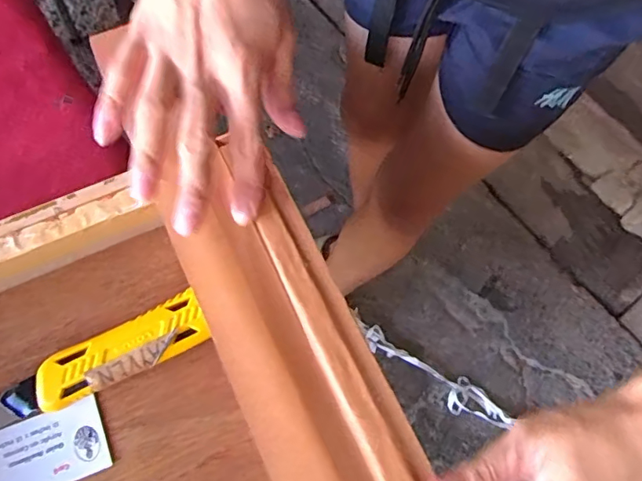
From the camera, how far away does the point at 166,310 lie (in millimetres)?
312

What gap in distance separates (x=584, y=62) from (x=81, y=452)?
49.9 cm

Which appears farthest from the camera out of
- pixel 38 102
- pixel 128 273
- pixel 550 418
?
pixel 38 102

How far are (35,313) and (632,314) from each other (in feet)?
4.011

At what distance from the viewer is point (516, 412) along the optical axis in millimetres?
1062

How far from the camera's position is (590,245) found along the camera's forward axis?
4.030 ft

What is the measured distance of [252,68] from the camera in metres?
0.281

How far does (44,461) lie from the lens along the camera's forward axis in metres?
0.291

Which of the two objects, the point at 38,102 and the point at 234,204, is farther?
the point at 38,102

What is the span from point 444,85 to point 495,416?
2.473 feet

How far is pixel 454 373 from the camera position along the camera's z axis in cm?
107.7

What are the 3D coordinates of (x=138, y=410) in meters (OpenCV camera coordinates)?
(-0.110, 0.103, 0.305)

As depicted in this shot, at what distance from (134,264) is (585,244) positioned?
3.781 ft

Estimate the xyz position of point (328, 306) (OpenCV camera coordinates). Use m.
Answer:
(0.004, 0.039, 0.301)

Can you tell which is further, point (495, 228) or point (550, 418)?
point (495, 228)

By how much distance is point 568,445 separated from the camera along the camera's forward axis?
250 mm

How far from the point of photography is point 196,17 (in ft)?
0.908

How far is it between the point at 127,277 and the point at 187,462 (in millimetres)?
123

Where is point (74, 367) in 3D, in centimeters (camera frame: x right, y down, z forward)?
(-14.5, 7.5, 29.6)

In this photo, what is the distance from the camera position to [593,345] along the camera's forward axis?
1137mm

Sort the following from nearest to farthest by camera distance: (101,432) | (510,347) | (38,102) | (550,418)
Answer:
(550,418) < (101,432) < (38,102) < (510,347)

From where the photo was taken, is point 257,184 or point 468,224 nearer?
point 257,184

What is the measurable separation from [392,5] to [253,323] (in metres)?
0.394
